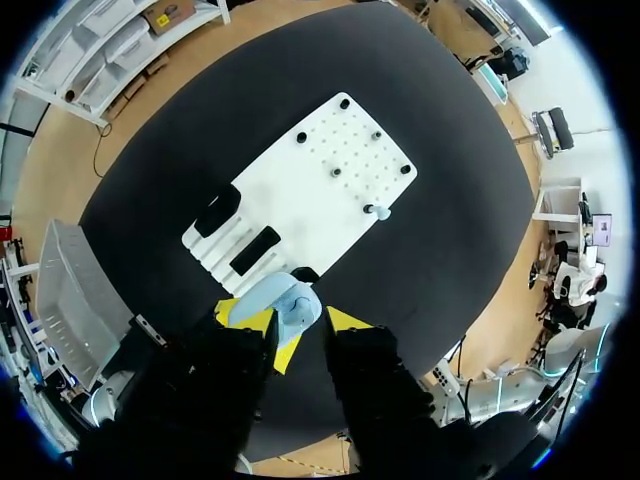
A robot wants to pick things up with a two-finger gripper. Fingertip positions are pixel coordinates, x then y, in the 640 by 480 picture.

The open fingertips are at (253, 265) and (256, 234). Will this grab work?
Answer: No

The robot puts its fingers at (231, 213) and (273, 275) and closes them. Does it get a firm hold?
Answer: No

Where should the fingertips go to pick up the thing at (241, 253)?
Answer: [[243, 235], [268, 262]]

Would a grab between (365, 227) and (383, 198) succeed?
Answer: Yes

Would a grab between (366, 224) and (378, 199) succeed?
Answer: Yes

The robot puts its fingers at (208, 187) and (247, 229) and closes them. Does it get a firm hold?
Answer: Yes

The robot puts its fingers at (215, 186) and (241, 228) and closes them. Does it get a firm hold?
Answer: Yes

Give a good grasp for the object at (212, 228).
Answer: [[209, 197], [235, 228]]

